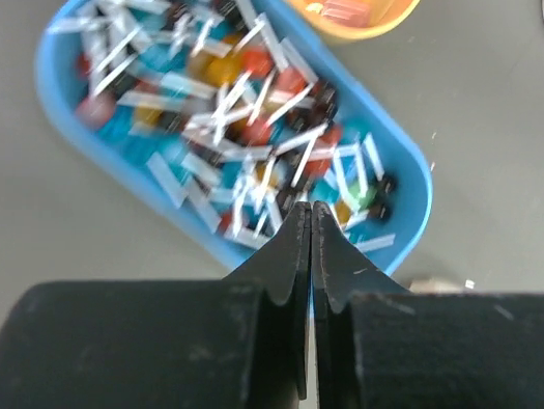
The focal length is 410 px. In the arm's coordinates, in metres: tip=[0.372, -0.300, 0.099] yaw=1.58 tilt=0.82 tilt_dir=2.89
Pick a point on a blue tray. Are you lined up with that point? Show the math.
Blue tray: pixel (60, 89)
Where the gripper would land if it went straight down: (280, 187)
Gap right in the image ~ -0.096 m
Gap up in the image ~ 0.047 m
Image right, in the arm's axes = (cos(yaw), sin(yaw)) = (cos(1.58), sin(1.58)) = (-0.009, 1.000)
Image up, in the arm's axes = (-sin(yaw), cos(yaw)) = (-1.000, -0.009)
Move = gap right * image right + gap up * image up = -0.096 * (-0.009, 1.000) + 0.047 * (-1.000, -0.009) = (-0.046, -0.096) m
Goal = tip + move = (0.372, -0.300) + (-0.046, -0.096) = (0.326, -0.396) m
Length of the move = sqrt((-0.046)**2 + (-0.096)**2) = 0.106 m
Lined up (within 0.02 m)? 0.106 >= 0.02, so no
